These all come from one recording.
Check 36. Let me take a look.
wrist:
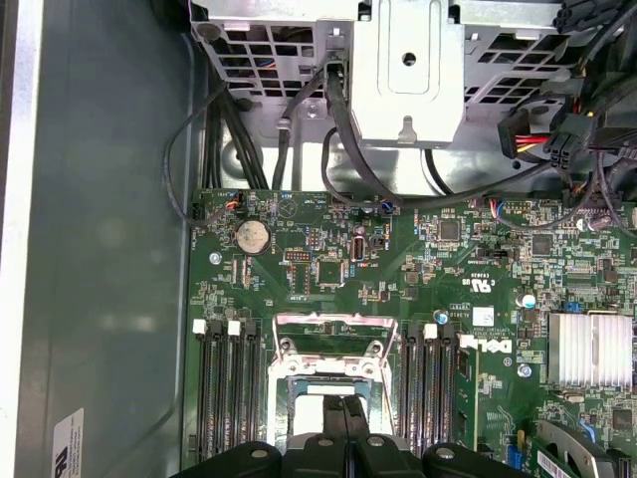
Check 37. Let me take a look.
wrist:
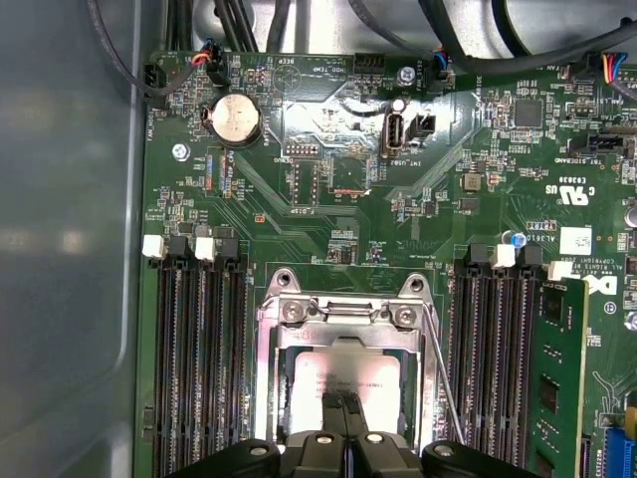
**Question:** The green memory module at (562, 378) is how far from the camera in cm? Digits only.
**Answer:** 14.1

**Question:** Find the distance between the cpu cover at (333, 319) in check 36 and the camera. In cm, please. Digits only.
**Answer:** 24.5

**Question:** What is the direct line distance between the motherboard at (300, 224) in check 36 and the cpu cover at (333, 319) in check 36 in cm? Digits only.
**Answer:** 6.3

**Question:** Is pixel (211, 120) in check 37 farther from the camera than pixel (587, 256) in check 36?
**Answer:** No.

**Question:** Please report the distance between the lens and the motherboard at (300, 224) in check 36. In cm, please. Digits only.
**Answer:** 24.8

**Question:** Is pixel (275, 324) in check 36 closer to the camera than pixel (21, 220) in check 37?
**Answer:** No.

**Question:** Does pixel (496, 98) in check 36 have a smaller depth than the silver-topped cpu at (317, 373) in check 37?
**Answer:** No.

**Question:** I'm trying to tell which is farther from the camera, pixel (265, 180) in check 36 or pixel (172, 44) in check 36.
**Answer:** pixel (265, 180) in check 36

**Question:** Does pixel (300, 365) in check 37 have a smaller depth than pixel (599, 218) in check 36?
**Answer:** Yes.

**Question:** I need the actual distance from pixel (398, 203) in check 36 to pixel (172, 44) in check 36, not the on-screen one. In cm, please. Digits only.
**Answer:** 15.4

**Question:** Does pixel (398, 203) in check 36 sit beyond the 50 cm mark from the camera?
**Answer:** No.

